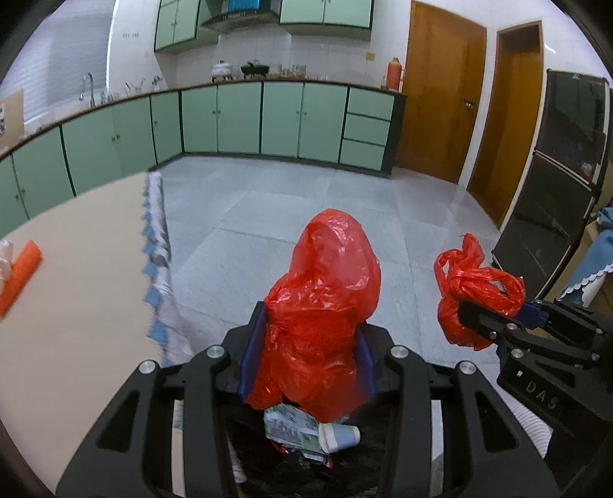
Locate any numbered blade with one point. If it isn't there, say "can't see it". can't see it
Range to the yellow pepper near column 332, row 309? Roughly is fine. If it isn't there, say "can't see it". can't see it
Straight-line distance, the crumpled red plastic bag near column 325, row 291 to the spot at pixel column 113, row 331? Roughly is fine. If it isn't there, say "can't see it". 16 cm.
